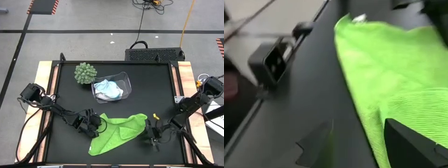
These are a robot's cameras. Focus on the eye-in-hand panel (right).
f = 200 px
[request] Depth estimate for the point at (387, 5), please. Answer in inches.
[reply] Estimated at 17.2 in.
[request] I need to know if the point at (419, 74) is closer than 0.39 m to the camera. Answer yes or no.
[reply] Yes
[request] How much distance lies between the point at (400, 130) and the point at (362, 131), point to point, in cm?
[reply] It's about 13.9 cm.
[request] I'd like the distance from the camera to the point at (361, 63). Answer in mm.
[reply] Depth: 293 mm.
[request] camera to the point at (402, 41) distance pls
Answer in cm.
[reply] Approximately 32.7 cm.
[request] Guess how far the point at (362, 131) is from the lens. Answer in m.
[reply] The depth is 0.222 m.
